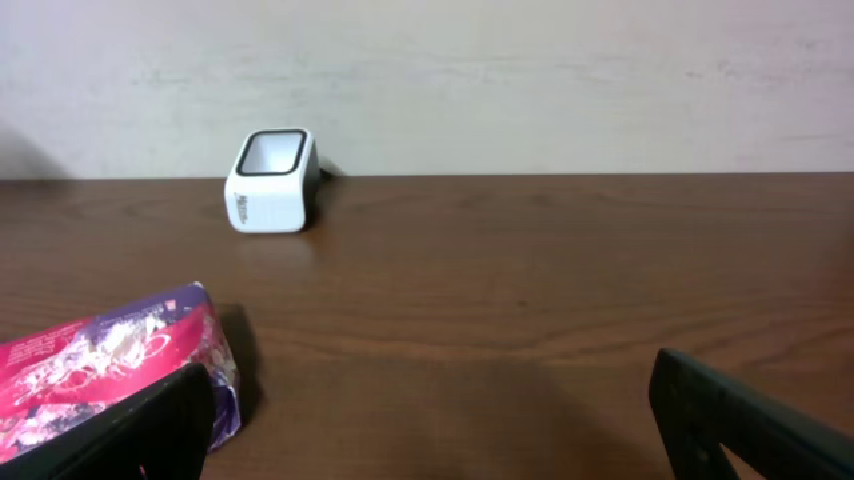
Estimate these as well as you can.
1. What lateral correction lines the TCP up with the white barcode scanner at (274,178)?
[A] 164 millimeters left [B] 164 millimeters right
[A]
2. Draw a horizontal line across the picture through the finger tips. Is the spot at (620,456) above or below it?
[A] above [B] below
[B]
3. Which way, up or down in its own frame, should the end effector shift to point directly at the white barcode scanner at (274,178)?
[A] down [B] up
[A]
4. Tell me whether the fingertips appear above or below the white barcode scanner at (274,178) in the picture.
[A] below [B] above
[A]
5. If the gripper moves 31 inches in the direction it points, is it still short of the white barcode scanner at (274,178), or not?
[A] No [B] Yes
[A]
